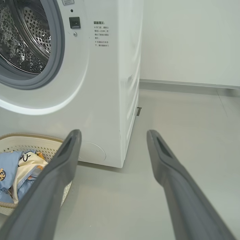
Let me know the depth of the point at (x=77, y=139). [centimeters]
About 9.8 cm.
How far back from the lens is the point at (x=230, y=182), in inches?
About 22.5 in.
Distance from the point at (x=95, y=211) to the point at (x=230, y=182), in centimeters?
About 45.4 cm.
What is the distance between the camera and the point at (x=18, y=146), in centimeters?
About 55.3 cm.
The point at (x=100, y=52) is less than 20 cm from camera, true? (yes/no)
No.
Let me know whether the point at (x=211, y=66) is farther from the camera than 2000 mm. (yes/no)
No.
